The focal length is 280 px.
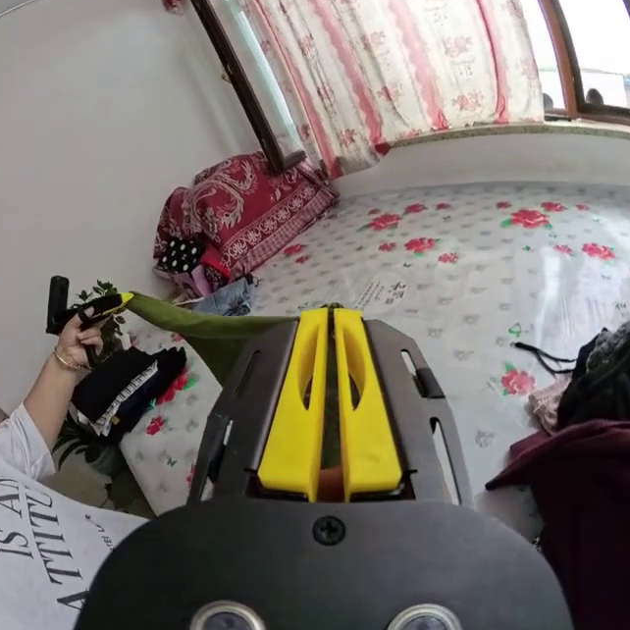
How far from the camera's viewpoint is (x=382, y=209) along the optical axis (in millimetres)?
2193

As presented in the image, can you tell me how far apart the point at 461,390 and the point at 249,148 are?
280.4cm

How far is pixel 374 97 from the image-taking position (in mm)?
1815

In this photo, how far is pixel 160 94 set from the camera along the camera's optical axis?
1.767 meters

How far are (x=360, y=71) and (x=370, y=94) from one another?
0.707ft

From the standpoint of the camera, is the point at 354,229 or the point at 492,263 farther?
the point at 354,229

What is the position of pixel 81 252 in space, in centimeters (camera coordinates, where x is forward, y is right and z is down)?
(167.7, -182.9, -49.2)

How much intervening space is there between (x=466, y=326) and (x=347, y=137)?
1.988 m

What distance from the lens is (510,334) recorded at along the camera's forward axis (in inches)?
34.29

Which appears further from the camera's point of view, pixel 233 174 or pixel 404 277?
pixel 233 174

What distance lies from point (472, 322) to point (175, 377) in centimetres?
145.2

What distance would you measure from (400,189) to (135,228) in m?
2.358

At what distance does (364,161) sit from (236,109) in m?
1.406

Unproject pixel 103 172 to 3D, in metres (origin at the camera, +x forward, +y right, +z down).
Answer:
(1.656, -1.699, -1.151)

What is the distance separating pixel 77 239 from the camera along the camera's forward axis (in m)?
1.629

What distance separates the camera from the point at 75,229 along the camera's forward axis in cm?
159.9

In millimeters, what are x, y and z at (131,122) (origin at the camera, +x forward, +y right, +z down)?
(1677, -1547, -1625)

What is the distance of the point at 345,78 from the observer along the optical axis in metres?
1.757

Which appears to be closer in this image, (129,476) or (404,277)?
(404,277)

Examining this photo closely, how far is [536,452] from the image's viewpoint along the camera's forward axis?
0.421m

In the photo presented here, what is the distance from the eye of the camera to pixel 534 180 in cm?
159.7
